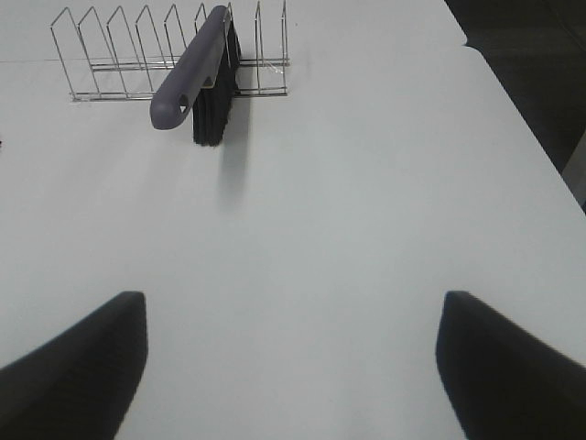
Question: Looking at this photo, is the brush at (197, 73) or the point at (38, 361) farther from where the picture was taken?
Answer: The brush at (197, 73).

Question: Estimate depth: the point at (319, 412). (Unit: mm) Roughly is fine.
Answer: ~339 millimetres.

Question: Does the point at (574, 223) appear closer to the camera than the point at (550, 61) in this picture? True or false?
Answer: True.

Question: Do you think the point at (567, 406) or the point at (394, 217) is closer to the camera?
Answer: The point at (567, 406).

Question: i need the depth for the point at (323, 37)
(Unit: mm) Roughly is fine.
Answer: ~735 millimetres.

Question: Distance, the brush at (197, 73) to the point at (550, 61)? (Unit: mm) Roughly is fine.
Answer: ~2108 millimetres.

